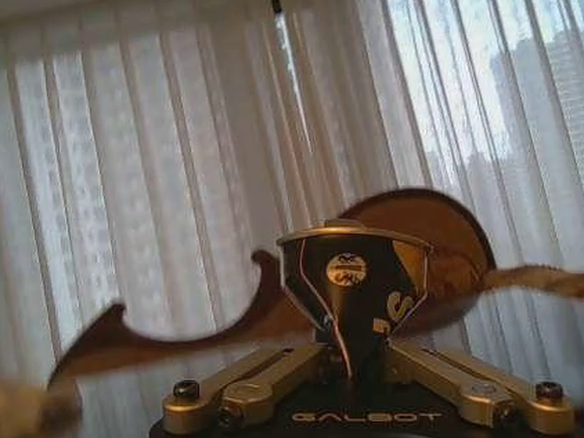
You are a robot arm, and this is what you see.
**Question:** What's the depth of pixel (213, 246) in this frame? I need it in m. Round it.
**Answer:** It's about 2.6 metres away.

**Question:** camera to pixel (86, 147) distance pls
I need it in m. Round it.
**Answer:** Close to 2.6 metres.

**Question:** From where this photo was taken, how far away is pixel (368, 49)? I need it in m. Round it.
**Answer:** I'd estimate 2.6 metres.

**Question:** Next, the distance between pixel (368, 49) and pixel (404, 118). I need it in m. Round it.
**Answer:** Just about 0.4 metres.

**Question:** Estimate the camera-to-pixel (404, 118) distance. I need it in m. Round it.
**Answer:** 2.6 metres from the camera.

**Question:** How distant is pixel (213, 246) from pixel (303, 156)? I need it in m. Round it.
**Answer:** ~0.6 metres

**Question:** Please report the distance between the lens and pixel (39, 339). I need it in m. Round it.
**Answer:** It's roughly 2.6 metres from the lens.

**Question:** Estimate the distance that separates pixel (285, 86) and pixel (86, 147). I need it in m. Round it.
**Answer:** I'd say 1.0 metres.

